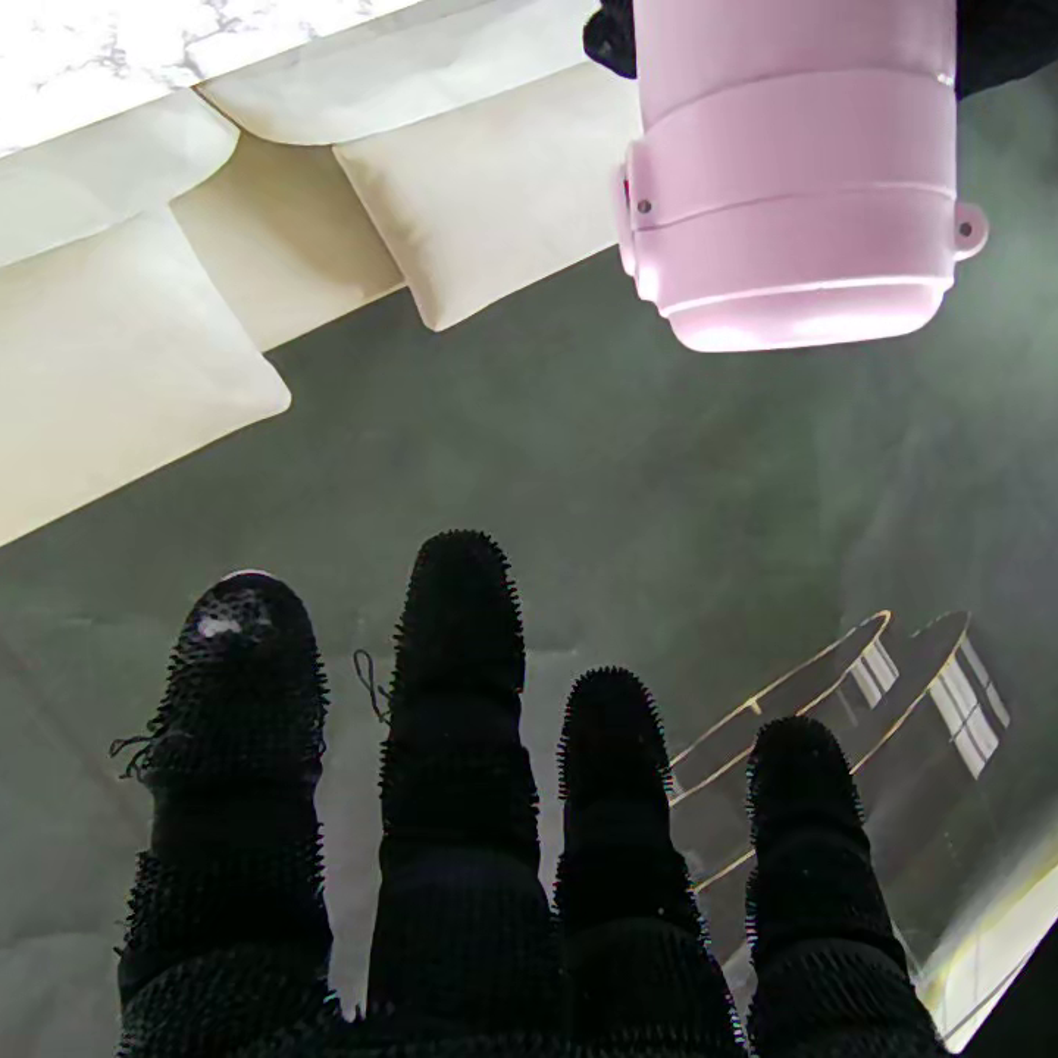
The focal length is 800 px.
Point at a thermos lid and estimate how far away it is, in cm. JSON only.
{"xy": [797, 221], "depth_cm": 15.4}
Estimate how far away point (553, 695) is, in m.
0.687
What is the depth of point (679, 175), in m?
0.160
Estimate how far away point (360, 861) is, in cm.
59.7
